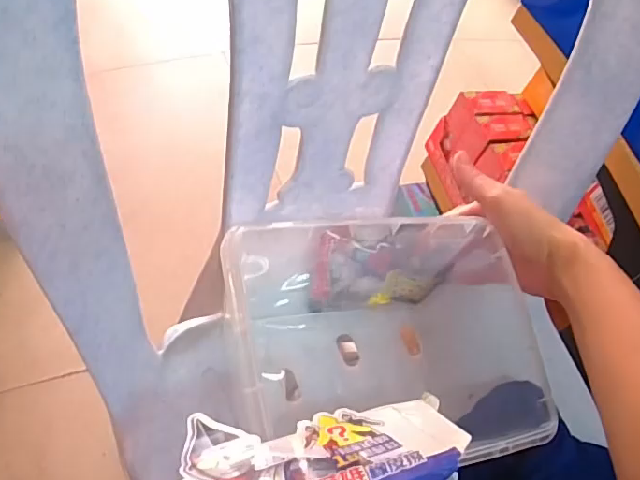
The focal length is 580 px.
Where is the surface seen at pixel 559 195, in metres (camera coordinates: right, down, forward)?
(0.199, -0.041, 0.449)

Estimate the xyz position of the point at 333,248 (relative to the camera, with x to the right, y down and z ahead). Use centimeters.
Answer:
(1.1, 0.6, 44.9)

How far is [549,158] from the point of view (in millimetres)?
435

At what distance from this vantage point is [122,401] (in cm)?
33.8

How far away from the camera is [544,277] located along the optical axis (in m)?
0.37

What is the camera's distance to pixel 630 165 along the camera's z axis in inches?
17.05

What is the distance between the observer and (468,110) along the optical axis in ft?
2.08

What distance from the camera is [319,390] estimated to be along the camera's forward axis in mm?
434

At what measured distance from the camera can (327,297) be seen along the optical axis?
455mm

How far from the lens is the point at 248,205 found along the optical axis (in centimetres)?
39.9

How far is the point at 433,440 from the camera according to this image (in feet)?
0.85

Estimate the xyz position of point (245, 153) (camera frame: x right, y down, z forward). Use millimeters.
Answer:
(-46, -55, 359)
